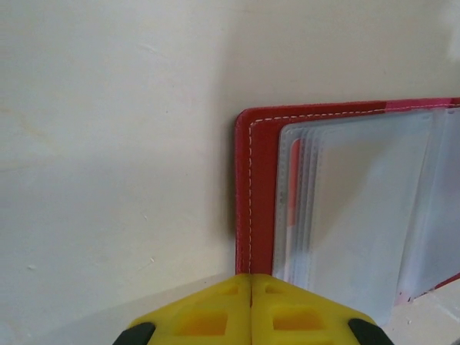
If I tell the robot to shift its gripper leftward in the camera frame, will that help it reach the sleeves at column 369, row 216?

No.

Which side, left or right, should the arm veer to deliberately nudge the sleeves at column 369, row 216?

Right.

